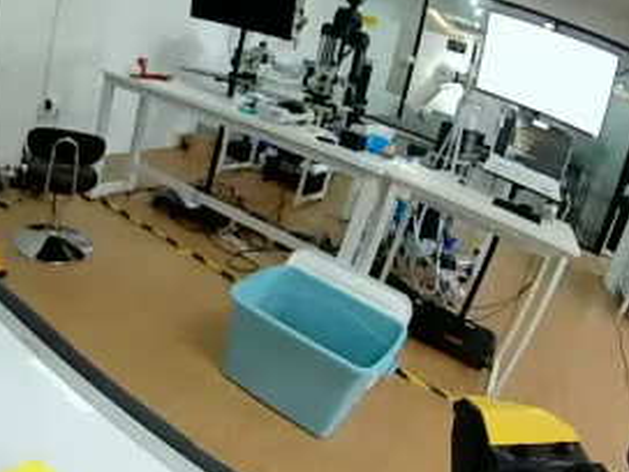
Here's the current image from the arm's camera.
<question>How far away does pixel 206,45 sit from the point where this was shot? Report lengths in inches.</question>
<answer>148.8 in</answer>
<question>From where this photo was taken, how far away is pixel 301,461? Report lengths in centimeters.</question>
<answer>138.1 cm</answer>
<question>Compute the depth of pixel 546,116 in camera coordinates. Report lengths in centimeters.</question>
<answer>191.5 cm</answer>
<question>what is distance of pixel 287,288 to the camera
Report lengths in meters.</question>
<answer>1.775 m</answer>
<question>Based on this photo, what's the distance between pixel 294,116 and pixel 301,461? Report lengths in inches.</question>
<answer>53.2 in</answer>
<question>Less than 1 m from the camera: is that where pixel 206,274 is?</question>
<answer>no</answer>
